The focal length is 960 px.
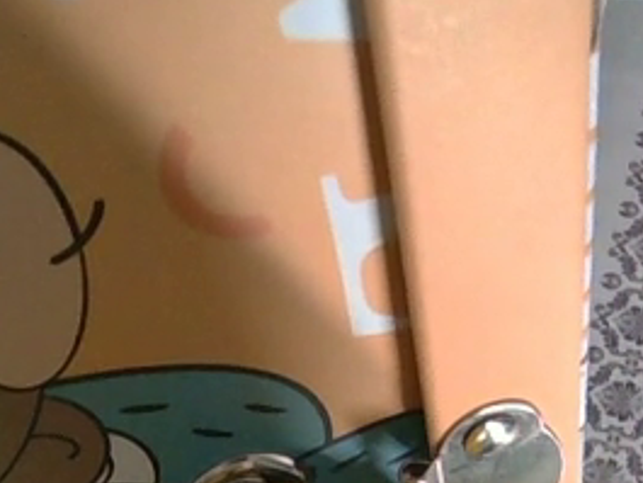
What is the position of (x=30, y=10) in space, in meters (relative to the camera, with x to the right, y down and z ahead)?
(-0.017, -0.014, 0.057)

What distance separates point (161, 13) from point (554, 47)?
0.025m

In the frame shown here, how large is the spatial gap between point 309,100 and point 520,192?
0.017 metres

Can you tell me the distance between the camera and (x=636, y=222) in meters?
0.762

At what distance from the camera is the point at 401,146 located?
6.3 cm

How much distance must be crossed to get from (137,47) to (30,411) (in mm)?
36

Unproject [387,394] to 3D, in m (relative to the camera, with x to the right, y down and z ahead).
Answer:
(0.005, 0.012, 0.077)

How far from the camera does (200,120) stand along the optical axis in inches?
2.43

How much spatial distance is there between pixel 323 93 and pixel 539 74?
1.4cm

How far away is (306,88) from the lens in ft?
0.200

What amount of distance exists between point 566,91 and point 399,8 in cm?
1.3

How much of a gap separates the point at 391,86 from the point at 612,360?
713 millimetres

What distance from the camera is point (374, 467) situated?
82 millimetres

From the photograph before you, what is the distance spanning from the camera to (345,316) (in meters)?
0.072

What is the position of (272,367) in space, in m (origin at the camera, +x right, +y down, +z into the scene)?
(-0.004, 0.010, 0.075)

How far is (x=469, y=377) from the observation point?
0.077 m

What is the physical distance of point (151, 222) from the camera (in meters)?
0.066

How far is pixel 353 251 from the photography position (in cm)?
6.9
